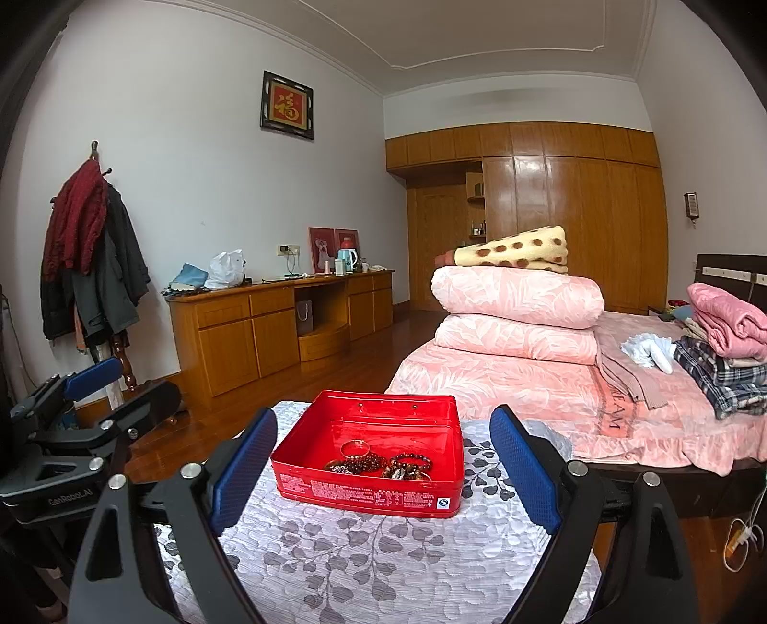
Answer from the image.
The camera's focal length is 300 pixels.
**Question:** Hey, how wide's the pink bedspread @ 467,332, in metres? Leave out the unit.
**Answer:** 0.123

